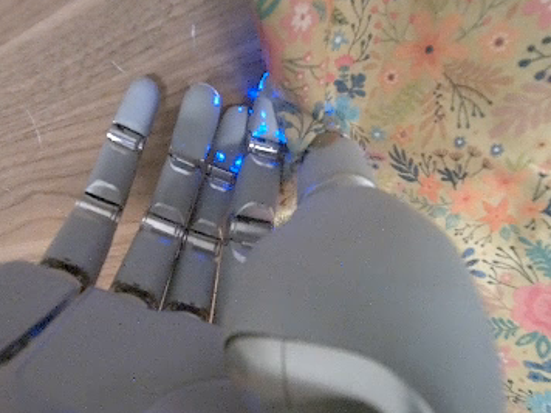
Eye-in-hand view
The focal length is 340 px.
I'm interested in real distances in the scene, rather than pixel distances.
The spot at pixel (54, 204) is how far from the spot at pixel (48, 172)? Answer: 24 mm.
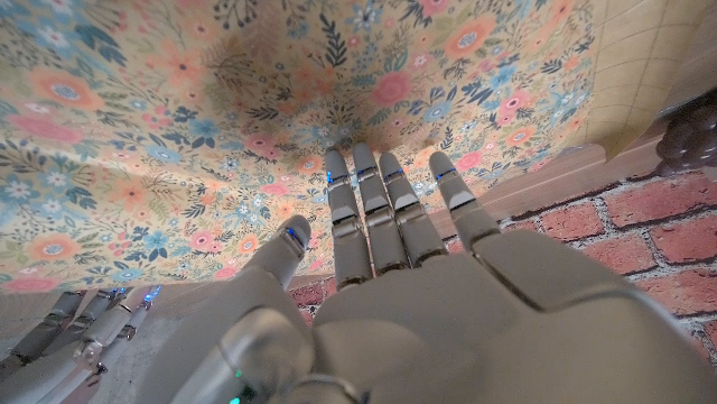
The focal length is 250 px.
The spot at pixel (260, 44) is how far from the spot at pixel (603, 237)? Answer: 628 mm.
